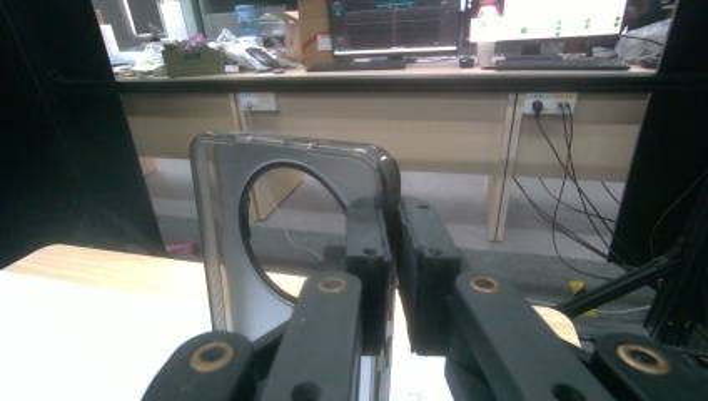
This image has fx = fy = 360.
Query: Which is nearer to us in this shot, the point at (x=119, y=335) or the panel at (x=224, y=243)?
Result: The panel at (x=224, y=243)
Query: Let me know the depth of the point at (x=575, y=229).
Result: 1.73 m
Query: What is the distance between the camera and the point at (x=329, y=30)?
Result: 1.72 m
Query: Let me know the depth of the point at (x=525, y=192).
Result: 2.04 m
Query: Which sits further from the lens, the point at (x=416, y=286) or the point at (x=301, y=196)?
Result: The point at (x=301, y=196)
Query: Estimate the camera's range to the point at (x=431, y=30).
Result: 1.63 m
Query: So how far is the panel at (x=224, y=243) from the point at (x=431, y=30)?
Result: 1.71 m
